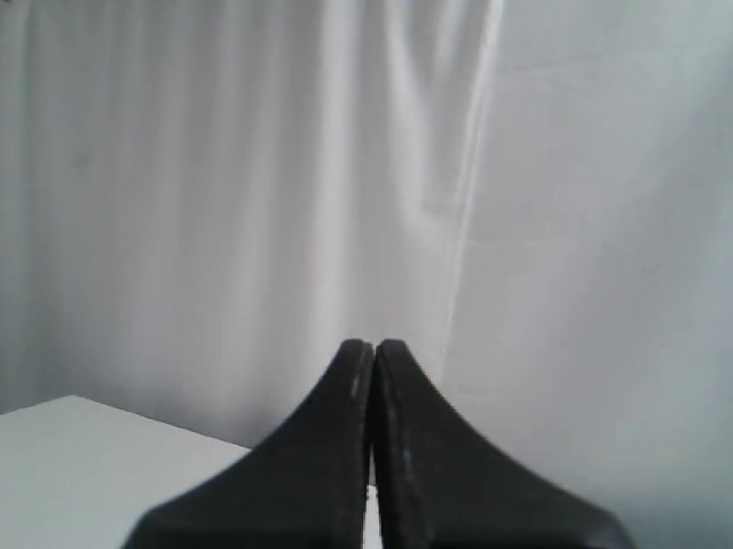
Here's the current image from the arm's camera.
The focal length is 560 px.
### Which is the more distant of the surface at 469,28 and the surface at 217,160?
surface at 217,160

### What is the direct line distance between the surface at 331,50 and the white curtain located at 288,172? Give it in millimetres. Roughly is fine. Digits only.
183

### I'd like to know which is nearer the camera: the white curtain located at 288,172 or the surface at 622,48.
surface at 622,48

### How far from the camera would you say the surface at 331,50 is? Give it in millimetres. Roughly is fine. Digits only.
786

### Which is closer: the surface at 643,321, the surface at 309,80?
surface at 643,321

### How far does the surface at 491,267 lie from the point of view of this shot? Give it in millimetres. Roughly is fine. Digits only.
750

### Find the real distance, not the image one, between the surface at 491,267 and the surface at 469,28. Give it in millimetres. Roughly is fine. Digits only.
305

